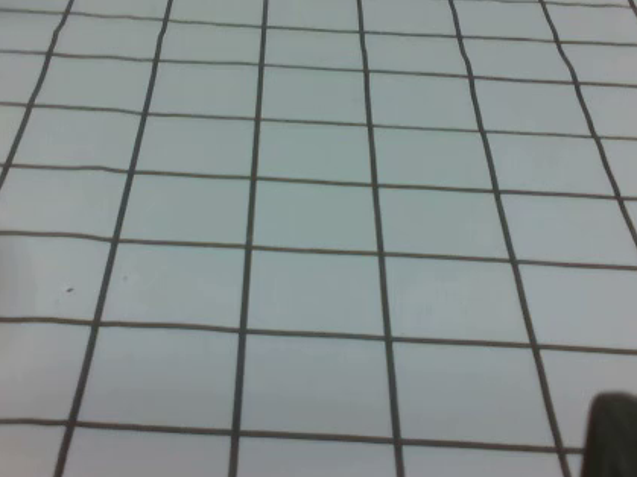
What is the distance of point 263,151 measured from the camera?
0.373 metres

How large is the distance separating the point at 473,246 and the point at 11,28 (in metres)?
0.236

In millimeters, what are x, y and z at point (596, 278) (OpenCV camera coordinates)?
(101, 14, 340)

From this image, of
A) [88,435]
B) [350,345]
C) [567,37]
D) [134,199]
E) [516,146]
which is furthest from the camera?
[567,37]

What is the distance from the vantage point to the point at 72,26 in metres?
0.425

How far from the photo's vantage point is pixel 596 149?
0.398 m

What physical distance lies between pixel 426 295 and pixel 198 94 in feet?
0.465

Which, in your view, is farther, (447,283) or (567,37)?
(567,37)

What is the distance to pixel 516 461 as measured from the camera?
10.99 inches

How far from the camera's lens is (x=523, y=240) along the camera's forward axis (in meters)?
0.351

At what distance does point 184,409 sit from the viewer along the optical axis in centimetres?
27.9

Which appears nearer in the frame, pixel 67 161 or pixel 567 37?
pixel 67 161

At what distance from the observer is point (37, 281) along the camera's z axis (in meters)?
0.309

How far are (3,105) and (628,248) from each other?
25.5cm

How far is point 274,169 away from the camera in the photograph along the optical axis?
366 mm

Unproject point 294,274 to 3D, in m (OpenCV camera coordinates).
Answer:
(-0.009, 0.013, 0.325)

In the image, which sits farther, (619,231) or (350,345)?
(619,231)

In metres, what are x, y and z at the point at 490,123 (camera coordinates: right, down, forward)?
(0.075, -0.050, 0.404)

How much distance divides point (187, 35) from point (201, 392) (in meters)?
0.207

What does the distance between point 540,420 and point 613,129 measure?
16.9 centimetres

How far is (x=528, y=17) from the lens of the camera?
0.475 m

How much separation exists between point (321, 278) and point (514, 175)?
10.4 cm

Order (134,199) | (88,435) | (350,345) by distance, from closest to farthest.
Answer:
1. (88,435)
2. (350,345)
3. (134,199)
